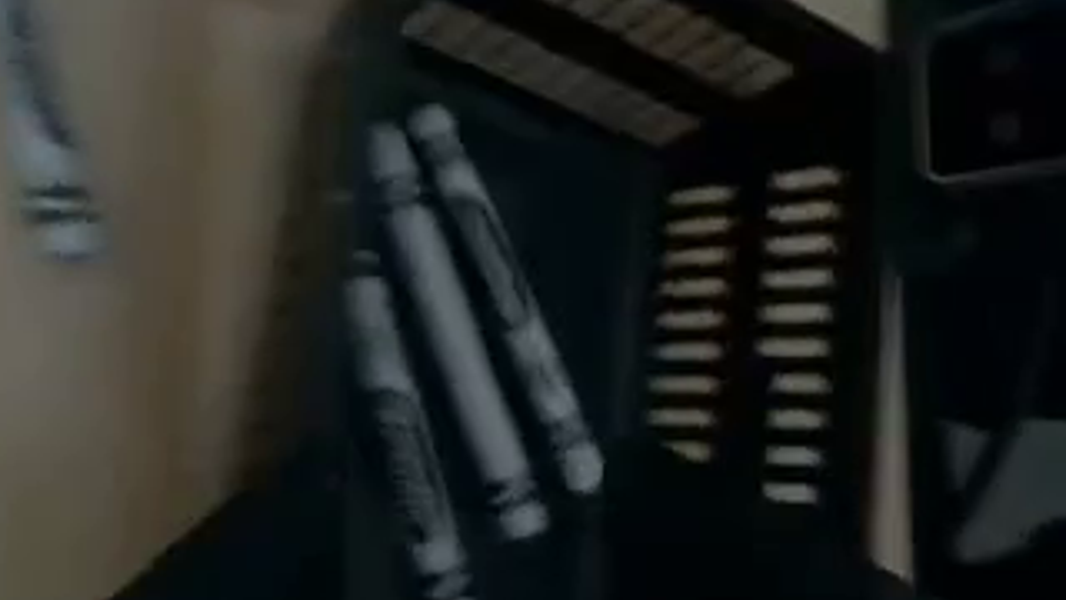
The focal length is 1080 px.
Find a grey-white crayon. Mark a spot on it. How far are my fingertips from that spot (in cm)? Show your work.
Where the fingertips would meet: pixel (486, 488), depth: about 11.0 cm
Grey-white crayon: pixel (464, 195), depth: about 21.2 cm
Ahead = object depth - fingertip depth = 21.2 - 11.0 = 10.2 cm
Right of the fingertips: about 0.5 cm
Down from the fingertips: about -4.0 cm
Straight-line distance = sqrt(ahead^2 + right^2 + down^2) = sqrt(10.2^2 + 0.5^2 + (-4.0)^2) = 11.0 cm
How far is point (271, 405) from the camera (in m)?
0.19
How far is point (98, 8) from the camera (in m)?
0.18
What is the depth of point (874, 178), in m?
0.20
